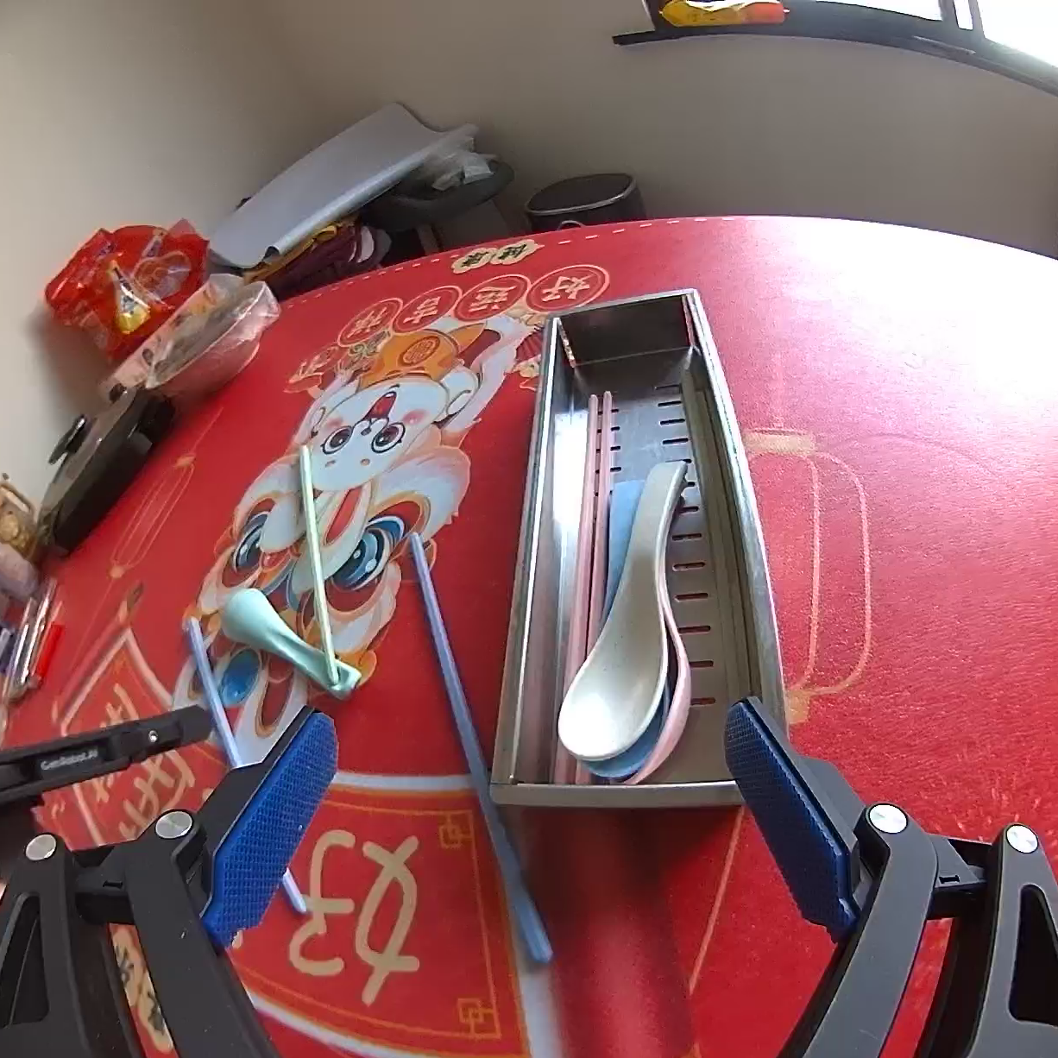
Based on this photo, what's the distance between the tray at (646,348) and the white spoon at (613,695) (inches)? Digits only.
9.2
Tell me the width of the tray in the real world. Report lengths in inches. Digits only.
3.7
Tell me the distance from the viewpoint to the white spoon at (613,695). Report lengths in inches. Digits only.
7.3
